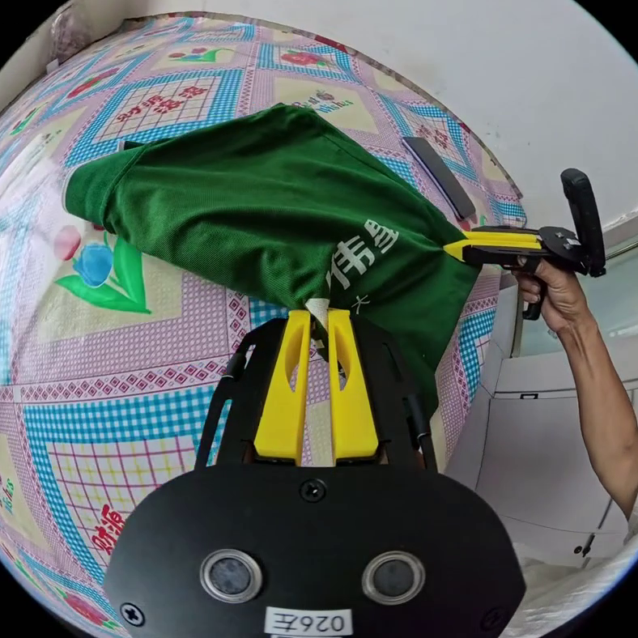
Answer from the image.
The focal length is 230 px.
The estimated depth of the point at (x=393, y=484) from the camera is 48 millimeters.
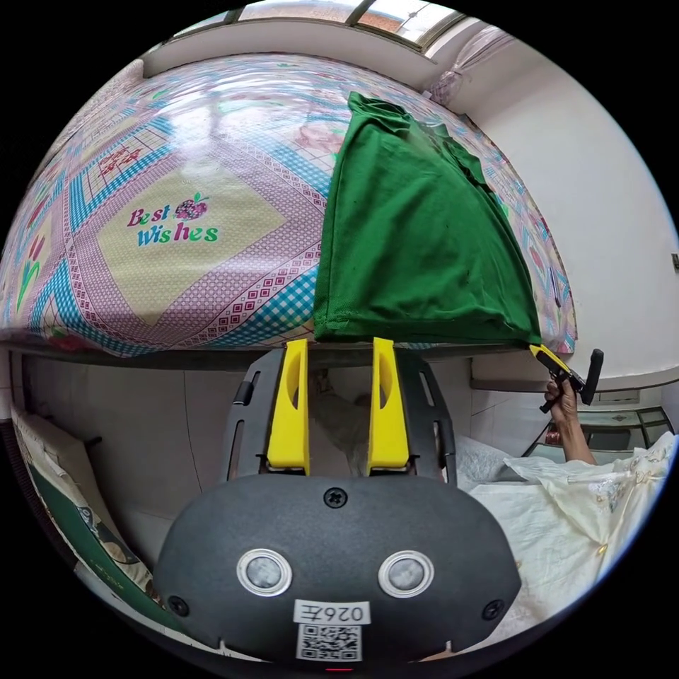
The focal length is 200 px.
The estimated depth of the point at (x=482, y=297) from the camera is 354 millimeters.
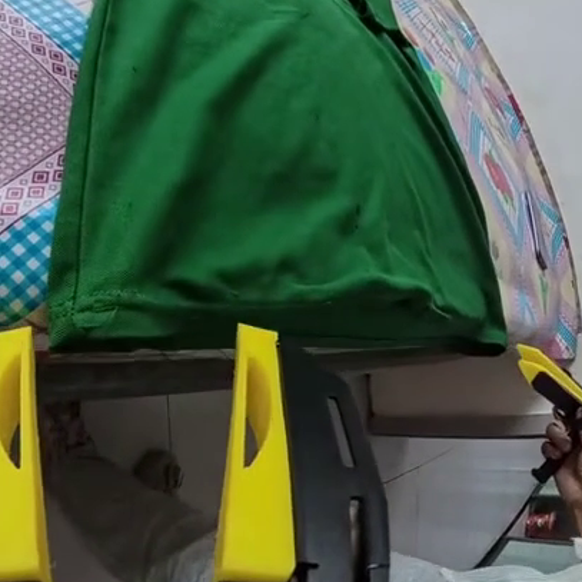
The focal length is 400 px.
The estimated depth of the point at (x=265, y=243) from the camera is 321 millimeters.
